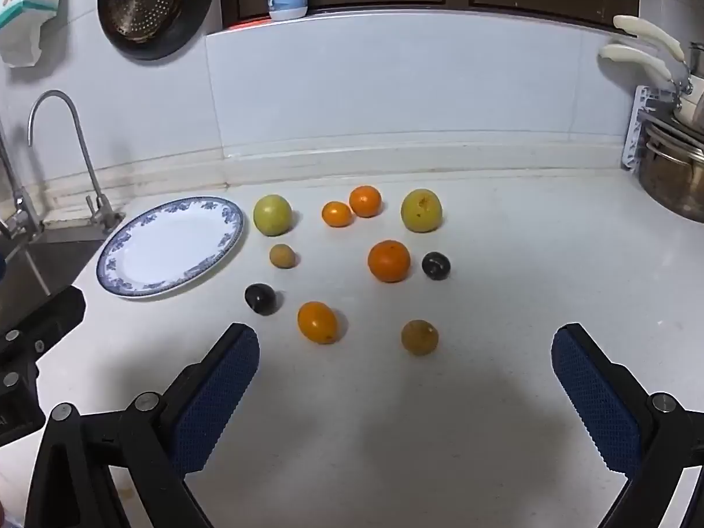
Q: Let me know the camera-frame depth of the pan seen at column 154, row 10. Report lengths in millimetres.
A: Roughly 345 millimetres from the viewpoint.
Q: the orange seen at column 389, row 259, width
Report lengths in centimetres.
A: Roughly 4 centimetres.
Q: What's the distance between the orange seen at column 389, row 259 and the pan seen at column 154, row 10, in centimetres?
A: Approximately 47 centimetres.
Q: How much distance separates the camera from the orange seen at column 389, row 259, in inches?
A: 13 inches, roughly.
